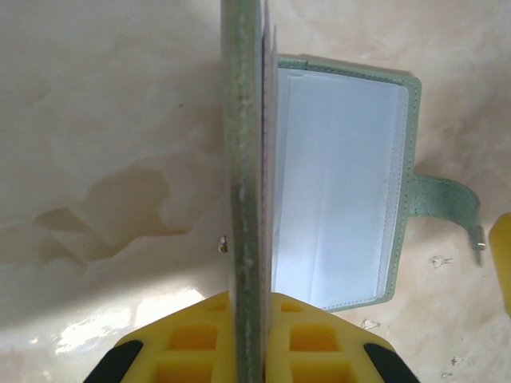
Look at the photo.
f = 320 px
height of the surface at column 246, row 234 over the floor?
Its height is 2.3 inches.
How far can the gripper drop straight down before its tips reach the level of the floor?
The drop is 1.1 inches.
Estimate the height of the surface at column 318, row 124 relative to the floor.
Its height is 0.0 inches.
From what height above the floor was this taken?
It's 4.3 inches up.
